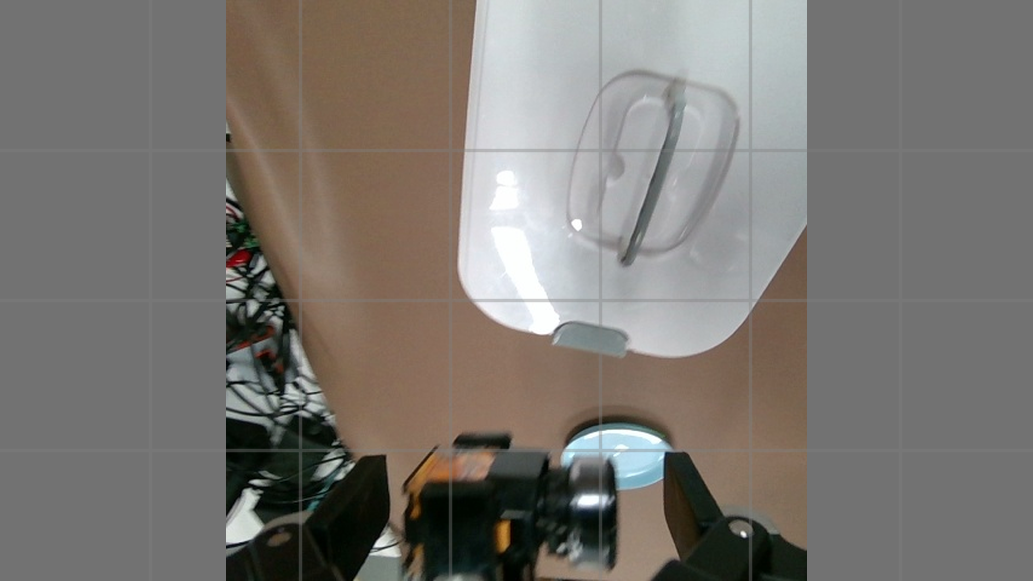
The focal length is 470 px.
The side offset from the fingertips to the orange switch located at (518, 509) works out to 6 millimetres to the left.
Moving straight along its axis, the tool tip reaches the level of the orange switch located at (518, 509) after 39 millimetres.
